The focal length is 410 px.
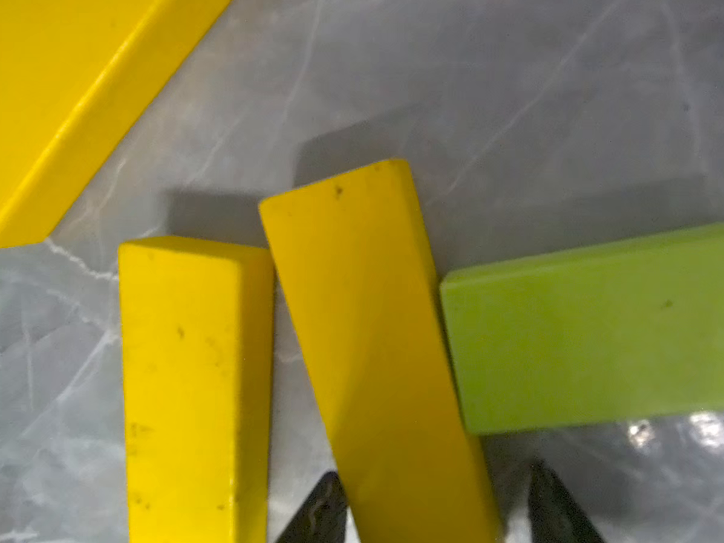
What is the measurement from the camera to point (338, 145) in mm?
94

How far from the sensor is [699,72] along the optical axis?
6.9 centimetres

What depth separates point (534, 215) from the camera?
83mm

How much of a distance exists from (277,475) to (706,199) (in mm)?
119

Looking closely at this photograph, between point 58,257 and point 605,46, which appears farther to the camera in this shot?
point 58,257

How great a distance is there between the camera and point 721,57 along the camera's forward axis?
67 millimetres

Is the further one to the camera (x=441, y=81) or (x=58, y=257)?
(x=58, y=257)

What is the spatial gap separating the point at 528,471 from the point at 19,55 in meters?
0.14

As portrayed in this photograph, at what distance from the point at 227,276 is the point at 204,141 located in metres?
0.03

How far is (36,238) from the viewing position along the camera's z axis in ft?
0.39

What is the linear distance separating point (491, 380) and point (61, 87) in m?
0.11

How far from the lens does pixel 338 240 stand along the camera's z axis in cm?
8.0

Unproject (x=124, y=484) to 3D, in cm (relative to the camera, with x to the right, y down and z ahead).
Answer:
(-6.7, 5.7, 13.1)

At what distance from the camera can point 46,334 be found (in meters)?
0.13

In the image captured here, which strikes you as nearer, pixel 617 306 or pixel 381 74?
pixel 617 306

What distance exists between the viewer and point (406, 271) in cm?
7.8

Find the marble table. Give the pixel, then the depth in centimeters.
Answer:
[644,64], 7.2 centimeters

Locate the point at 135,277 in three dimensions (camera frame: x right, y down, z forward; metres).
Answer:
(-0.049, 0.001, 0.099)

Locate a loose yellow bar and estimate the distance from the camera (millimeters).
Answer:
(381, 379), 82 millimeters
